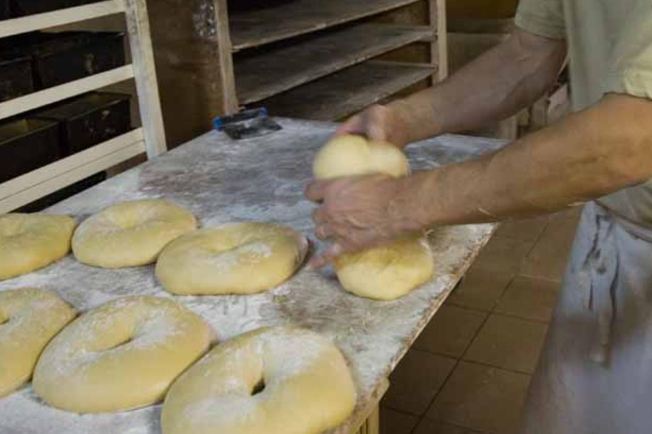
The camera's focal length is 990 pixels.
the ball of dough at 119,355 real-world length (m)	0.22
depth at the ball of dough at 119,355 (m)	1.18
